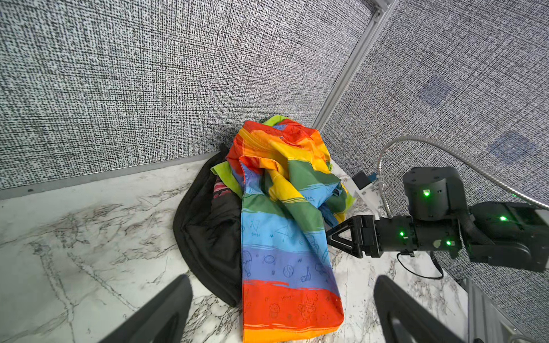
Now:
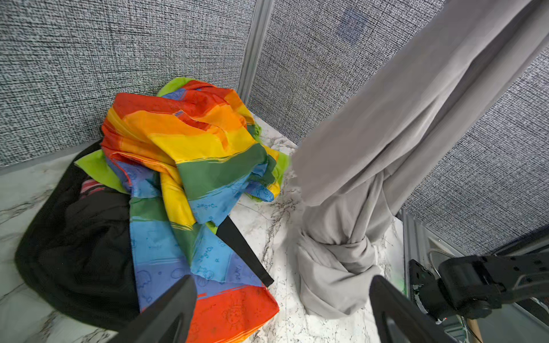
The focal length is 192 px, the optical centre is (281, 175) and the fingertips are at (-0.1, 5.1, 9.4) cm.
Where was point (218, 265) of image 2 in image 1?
[301, 264]
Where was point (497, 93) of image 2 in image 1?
out of view
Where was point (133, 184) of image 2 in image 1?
[246, 183]
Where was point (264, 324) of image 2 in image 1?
[329, 330]
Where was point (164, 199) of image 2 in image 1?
[272, 190]
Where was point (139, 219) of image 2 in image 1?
[247, 211]
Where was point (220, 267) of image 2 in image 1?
[302, 265]
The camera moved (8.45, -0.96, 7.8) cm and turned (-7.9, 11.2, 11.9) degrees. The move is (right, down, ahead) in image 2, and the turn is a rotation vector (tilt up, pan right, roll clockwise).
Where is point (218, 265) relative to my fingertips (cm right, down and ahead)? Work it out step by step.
Match in image 1: (301, 264)
Lens distortion: small
Corrected for the turn = (301, 264) rotated by (7.9, -11.2, -11.9) degrees = (278, 231)
Disparity in x = 278 - 218 = 60 px
Pixels from centre = 278 - 281 = -3 px
Depth = (focal length * move right - pixels from centre * move ahead) / disparity = (192 * 8.45 - (-3) * 7.8) / 60 = (1622.4 - (-23.4)) / 60 = 1645.8 / 60 = 27.4 cm
Right of the camera ≈ -9.0 cm
Down from the camera ≈ 12.1 cm
From the fingertips = (right, down, depth) - fingertips = (-9.0, 12.1, 27.4) - (-0.1, 5.1, 9.4) = (-8.9, 7.0, 18.0) cm
Is that point where the fingertips would close? no
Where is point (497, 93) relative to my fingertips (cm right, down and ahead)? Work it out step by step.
Match in image 1: out of view, so can't triangulate
Depth by eye ≈ 18.3 cm
Right of the camera ≈ 20.6 cm
Down from the camera ≈ -7.4 cm
From the fingertips = (right, down, depth) - fingertips = (20.6, -7.4, 18.3) - (-0.1, 5.1, 9.4) = (20.7, -12.5, 8.9) cm
Is that point where the fingertips would close? no
